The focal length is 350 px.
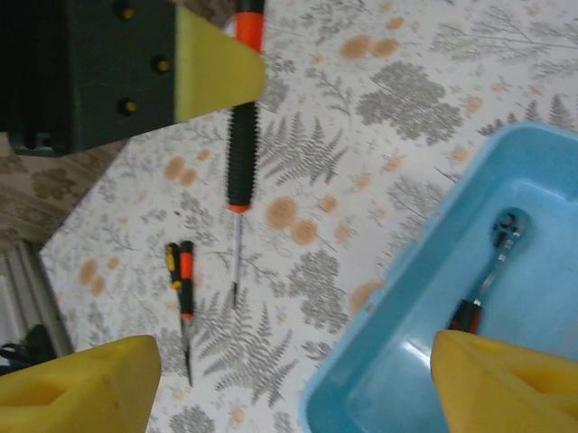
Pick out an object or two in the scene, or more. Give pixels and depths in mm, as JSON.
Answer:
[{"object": "red-black ratchet driver", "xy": [492, 262], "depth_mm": 274}, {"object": "red-black screwdriver", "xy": [242, 135], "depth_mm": 142}]

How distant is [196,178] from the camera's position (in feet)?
1.627

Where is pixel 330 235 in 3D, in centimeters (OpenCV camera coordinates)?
(4.0, 2.0, 36.4)

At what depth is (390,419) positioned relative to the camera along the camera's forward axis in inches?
10.78

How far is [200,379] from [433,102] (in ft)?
1.248

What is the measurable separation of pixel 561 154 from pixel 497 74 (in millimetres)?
144

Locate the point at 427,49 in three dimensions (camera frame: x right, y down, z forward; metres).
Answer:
(0.155, -0.191, 0.399)

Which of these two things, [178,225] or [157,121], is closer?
[157,121]

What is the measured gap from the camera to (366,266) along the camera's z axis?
334 millimetres

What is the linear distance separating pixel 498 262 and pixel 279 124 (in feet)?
0.989

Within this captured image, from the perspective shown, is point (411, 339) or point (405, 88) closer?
point (411, 339)

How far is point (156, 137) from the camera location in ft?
1.910

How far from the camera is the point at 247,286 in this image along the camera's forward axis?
0.387m

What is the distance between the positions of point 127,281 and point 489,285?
16.98 inches

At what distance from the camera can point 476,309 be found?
0.854 ft

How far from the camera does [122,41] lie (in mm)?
106

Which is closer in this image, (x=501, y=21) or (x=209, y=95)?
(x=209, y=95)

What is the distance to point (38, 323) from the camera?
1.744 feet
